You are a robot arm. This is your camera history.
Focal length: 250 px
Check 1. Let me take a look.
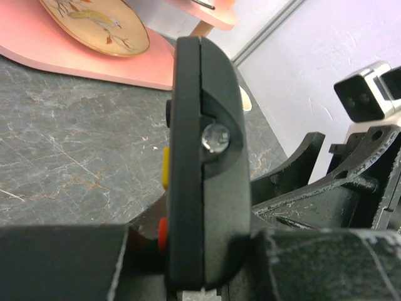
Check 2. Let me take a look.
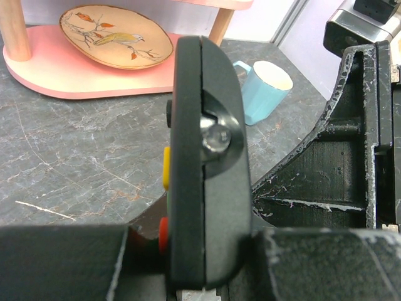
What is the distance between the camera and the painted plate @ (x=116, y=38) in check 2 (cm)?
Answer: The distance from the camera to the painted plate @ (x=116, y=38) in check 2 is 47.1cm.
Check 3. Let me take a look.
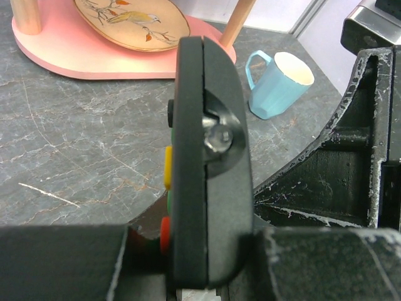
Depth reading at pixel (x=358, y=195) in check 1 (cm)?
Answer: From where the picture was taken, pixel (x=358, y=195) in check 1 is about 15.2cm away.
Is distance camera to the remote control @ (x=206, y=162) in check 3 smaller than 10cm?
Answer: Yes
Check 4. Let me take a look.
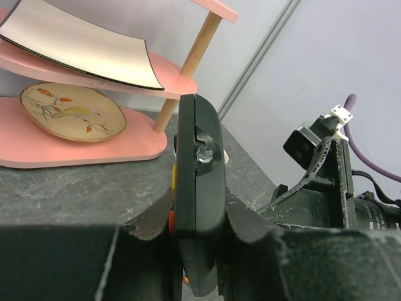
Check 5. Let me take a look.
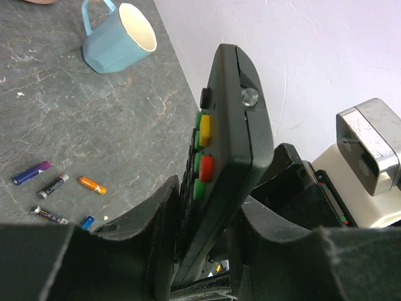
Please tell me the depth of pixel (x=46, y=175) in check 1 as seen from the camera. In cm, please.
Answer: Pixel (x=46, y=175) in check 1 sits 29.6cm from the camera.
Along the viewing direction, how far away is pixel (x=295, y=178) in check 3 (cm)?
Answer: The range from the camera to pixel (x=295, y=178) in check 3 is 12.5cm.
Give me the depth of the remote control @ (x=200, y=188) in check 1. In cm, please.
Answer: The distance from the camera to the remote control @ (x=200, y=188) in check 1 is 5.9cm.
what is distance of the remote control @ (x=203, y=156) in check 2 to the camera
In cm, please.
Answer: The remote control @ (x=203, y=156) in check 2 lies at roughly 5.0cm from the camera.
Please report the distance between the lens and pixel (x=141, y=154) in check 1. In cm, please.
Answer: Pixel (x=141, y=154) in check 1 appears at a camera distance of 40.8cm.
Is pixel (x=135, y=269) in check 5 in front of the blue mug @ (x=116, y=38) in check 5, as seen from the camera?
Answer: Yes
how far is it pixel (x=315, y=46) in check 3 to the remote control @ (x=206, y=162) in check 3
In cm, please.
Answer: Pixel (x=315, y=46) in check 3 and the remote control @ (x=206, y=162) in check 3 are 88.0cm apart.
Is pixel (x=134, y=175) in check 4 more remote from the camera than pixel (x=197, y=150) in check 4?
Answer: Yes
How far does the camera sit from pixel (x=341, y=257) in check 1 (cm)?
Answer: The range from the camera to pixel (x=341, y=257) in check 1 is 3.4cm.
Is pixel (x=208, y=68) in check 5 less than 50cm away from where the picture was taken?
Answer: No
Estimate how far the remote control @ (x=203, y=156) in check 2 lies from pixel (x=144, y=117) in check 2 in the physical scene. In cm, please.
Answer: The distance from pixel (x=144, y=117) in check 2 to the remote control @ (x=203, y=156) in check 2 is 39.8cm.
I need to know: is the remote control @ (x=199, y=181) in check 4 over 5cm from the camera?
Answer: Yes
